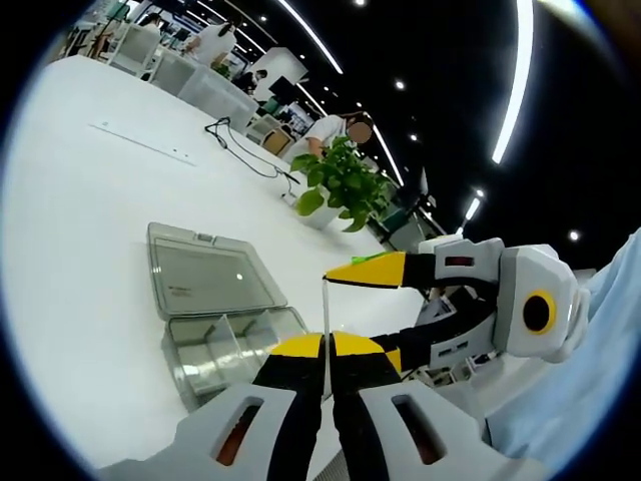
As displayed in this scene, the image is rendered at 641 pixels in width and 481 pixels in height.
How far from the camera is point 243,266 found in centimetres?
27.2

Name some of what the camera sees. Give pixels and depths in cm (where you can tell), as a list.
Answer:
- divider [325, 307]
- box [215, 346]: 17.4 cm

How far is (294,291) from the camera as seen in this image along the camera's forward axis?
0.368 m

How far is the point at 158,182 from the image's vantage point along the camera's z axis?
260 mm

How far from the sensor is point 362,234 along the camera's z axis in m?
1.442

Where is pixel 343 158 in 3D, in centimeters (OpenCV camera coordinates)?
(5.8, -26.5, 66.3)

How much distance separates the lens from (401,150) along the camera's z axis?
4.983 m

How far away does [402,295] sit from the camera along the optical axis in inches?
40.30

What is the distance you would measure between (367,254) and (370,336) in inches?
26.84

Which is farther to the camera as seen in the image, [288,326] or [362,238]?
[362,238]

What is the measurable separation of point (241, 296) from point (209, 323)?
6.5cm

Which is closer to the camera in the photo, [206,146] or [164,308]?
[164,308]

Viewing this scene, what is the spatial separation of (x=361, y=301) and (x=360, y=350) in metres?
0.504

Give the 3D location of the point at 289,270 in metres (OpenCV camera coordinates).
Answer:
(-0.070, 0.061, 0.406)

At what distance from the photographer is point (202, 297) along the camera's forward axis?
178 millimetres

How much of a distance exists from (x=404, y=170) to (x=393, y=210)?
13.140ft

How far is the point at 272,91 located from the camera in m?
3.015

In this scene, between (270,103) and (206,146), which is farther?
(270,103)
